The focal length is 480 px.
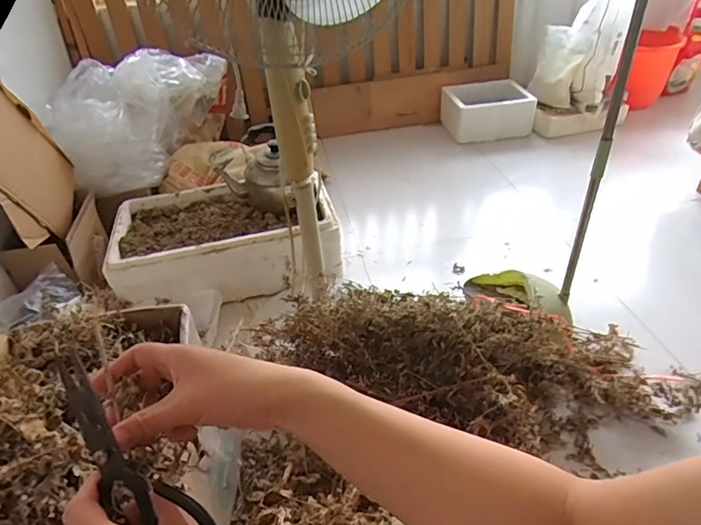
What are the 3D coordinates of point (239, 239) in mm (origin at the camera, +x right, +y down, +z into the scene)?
(-276, -56, 1186)

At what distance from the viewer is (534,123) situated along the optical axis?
6.523 feet

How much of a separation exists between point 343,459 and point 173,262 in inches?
36.72

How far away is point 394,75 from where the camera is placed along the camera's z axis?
208.9 centimetres

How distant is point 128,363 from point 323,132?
1930mm

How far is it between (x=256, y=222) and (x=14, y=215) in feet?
1.857

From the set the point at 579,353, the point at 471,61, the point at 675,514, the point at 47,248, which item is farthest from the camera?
the point at 471,61

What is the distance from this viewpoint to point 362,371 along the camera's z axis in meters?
0.914

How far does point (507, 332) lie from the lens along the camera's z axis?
0.949 metres

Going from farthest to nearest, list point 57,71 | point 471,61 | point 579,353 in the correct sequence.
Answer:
point 471,61 > point 57,71 > point 579,353

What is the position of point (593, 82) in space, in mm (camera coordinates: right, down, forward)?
(1014, -754, 1994)

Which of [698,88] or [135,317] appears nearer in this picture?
[135,317]

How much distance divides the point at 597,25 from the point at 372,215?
1153 mm

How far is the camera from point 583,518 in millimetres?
288

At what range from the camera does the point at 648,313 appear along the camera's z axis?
1.448m

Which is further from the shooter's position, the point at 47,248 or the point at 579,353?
the point at 47,248

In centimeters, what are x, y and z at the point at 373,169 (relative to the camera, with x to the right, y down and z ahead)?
(9.0, -37.1, 189.0)

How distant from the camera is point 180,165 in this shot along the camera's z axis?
1.541 metres

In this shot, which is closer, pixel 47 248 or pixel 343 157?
pixel 47 248

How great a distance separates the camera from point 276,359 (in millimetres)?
1040

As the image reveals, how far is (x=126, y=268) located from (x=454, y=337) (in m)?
0.800

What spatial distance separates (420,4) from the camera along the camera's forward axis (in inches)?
76.91

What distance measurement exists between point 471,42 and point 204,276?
161.1 centimetres
